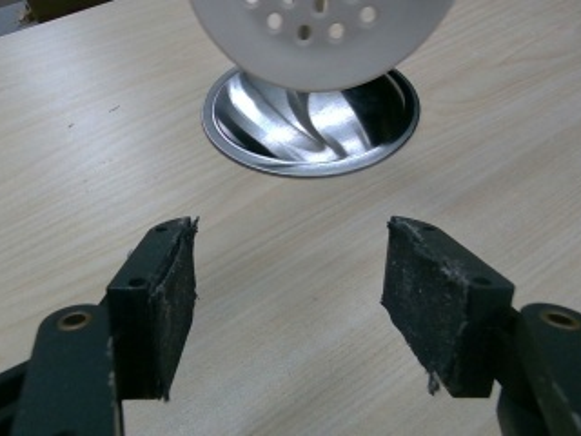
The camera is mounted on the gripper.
camera depth of the surface at (231,138) (centimetres): 24.8
depth of the surface at (509,202) (centimetres): 21.4
the surface at (307,356) depth beyond the surface at (73,418) (centimetres): 11.6
estimated 3D distance, the surface at (307,356) to the surface at (73,418) (centimetres): 12.5
direct distance the surface at (231,138)–the surface at (95,102) (centimetres): 12.2
viewer distance to the surface at (191,182) (centimetres): 22.9
more distant: the surface at (95,102) or the surface at (380,378): surface at (95,102)
the surface at (380,378) to the surface at (509,202) dist (centimetres): 12.1
